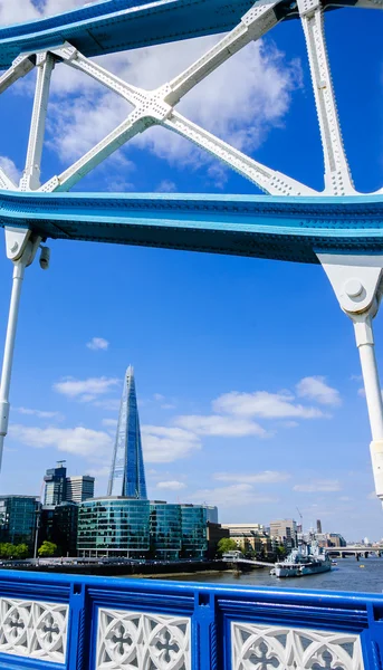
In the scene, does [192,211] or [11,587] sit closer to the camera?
[11,587]

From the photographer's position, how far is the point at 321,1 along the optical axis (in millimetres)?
5719

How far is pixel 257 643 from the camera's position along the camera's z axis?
2.74 meters

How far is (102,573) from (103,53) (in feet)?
227

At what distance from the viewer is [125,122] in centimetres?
632

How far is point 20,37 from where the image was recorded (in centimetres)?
802

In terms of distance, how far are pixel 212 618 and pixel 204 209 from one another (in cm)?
372

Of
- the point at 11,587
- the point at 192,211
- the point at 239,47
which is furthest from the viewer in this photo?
the point at 239,47

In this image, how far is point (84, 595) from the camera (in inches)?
131

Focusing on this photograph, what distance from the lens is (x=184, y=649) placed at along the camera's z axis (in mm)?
2914

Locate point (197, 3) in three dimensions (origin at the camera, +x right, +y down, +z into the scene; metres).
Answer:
(0.08, -4.52, 6.86)

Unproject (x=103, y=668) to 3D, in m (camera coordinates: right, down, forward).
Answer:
(-0.55, 2.09, 3.15)

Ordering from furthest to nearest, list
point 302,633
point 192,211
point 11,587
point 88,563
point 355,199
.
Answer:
point 88,563 > point 192,211 > point 355,199 > point 11,587 > point 302,633

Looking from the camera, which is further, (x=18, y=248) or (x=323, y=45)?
(x=18, y=248)

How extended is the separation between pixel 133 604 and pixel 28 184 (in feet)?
18.1

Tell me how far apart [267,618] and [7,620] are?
2.11 m

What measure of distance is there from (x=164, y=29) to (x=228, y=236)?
4282 millimetres

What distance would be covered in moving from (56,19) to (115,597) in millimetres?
8032

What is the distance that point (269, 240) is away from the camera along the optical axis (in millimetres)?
4945

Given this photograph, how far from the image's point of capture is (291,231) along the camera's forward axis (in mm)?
4695

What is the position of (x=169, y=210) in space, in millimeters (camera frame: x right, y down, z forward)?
(-239, -1331, 5367)

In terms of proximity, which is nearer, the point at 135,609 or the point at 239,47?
the point at 135,609

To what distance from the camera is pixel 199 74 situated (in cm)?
630
